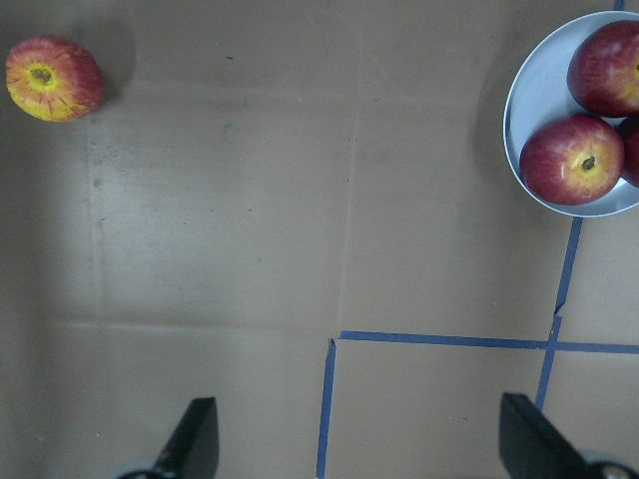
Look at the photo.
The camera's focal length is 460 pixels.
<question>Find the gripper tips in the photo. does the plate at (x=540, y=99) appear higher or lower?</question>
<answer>higher</answer>
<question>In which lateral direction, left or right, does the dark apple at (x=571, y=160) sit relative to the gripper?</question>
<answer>right</answer>
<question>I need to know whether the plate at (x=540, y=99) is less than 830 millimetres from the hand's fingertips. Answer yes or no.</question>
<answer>yes</answer>
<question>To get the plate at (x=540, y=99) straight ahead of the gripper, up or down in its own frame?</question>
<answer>up</answer>
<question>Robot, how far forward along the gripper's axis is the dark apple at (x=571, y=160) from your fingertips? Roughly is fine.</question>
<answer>234 millimetres</answer>
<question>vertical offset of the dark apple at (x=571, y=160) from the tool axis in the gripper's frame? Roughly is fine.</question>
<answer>101 millimetres up</answer>
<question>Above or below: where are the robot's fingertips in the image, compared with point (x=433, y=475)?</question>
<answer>above</answer>
